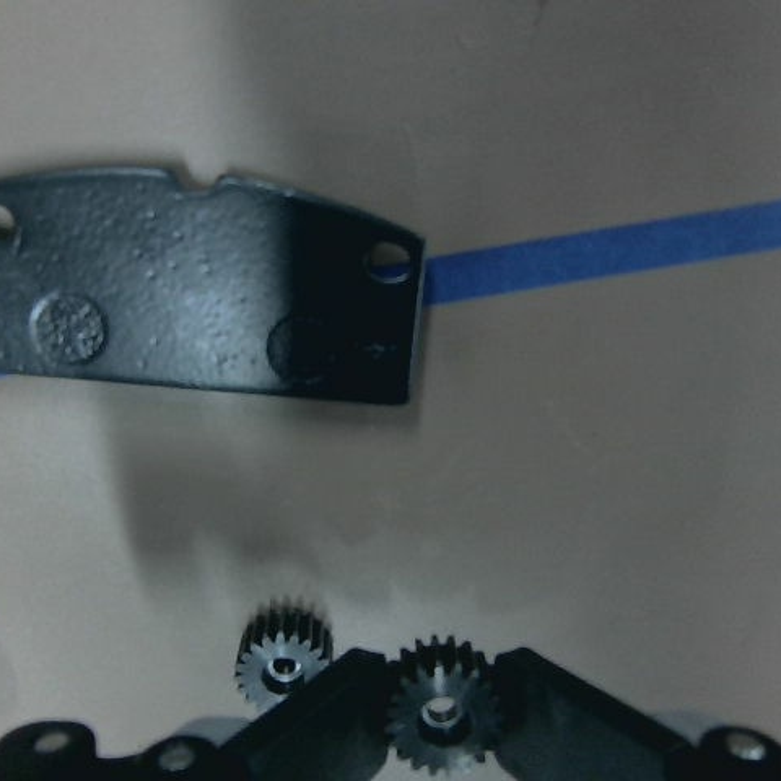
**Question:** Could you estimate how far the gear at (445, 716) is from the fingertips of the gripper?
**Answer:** 2.8 cm.

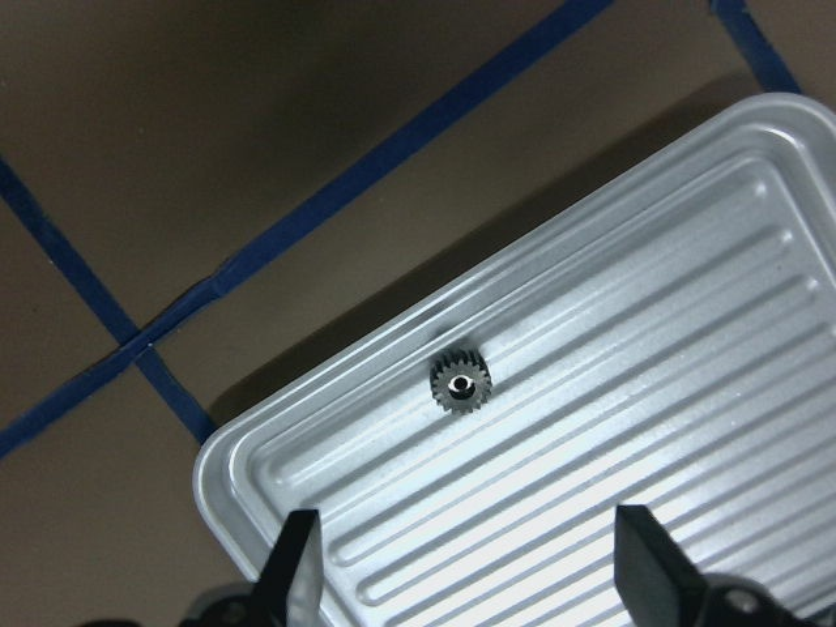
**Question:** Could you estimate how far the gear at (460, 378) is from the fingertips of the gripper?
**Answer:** 6.6 cm.

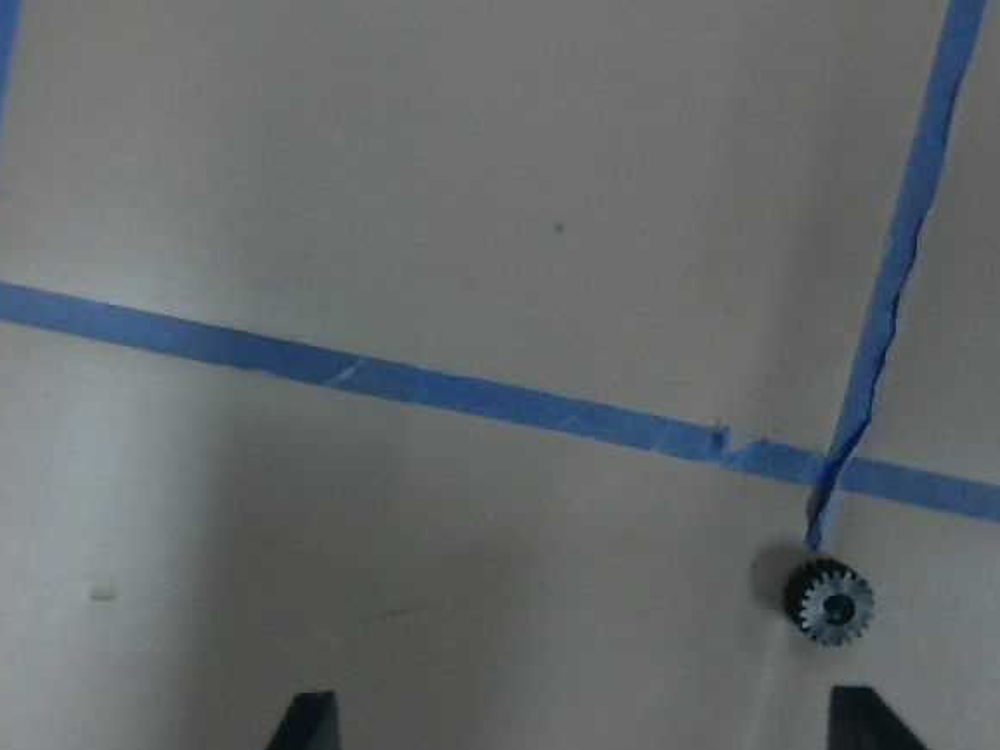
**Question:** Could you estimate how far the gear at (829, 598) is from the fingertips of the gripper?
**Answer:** 9.7 cm.

